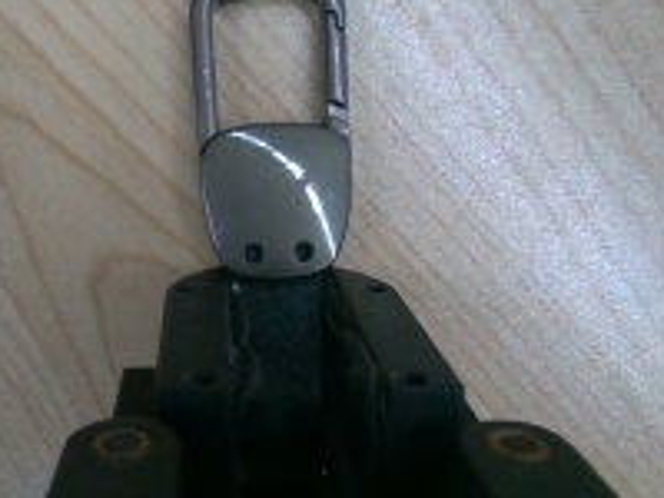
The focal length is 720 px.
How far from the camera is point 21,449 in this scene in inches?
4.16

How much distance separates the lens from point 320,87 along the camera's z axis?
107mm

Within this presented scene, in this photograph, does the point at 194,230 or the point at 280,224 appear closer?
the point at 280,224

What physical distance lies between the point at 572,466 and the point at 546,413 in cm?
4.9

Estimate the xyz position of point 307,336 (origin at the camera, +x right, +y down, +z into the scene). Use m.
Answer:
(-0.003, 0.011, 0.089)

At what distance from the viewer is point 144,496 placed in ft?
0.196

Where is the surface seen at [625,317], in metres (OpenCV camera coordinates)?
(0.044, 0.011, 0.117)

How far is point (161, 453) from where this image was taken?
0.214 ft

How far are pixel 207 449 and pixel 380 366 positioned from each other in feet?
0.064

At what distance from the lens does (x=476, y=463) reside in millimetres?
69

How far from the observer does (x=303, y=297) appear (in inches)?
3.48

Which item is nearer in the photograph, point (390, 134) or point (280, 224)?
point (280, 224)

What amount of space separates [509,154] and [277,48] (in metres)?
0.037

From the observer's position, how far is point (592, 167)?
0.114m

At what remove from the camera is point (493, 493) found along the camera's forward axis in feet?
0.214

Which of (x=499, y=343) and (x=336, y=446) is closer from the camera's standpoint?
(x=336, y=446)

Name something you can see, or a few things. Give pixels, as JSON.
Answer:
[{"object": "metal clip", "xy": [270, 124]}]

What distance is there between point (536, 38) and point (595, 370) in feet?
0.165
